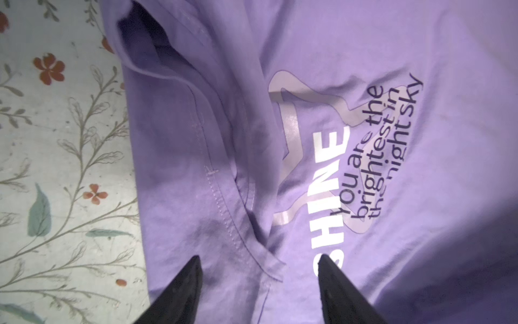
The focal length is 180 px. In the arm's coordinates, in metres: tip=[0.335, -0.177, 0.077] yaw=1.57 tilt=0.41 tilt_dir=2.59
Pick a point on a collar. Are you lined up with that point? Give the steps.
Collar: at (224, 201)
Where the gripper would land: (243, 224)
Error right in the image ≈ -0.013 m
Error up in the image ≈ 0.015 m
Image right, in the arm's axes = (cos(yaw), sin(yaw)) = (cos(1.57), sin(1.57)) = (0.001, 1.000)
Image up, in the arm's axes = (-sin(yaw), cos(yaw)) = (-1.000, 0.001)
Move = error right × image right + error up × image up = -0.013 × (0.001, 1.000) + 0.015 × (-1.000, 0.001) = (-0.015, -0.013) m
Goal = tip + move = (0.335, -0.177) + (-0.015, -0.013) = (0.320, -0.190) m
Length of the move = √((-0.015)² + (-0.013)²) = 0.01985 m
Lined up (within 0.02 m)? 0.01985 < 0.02, so yes
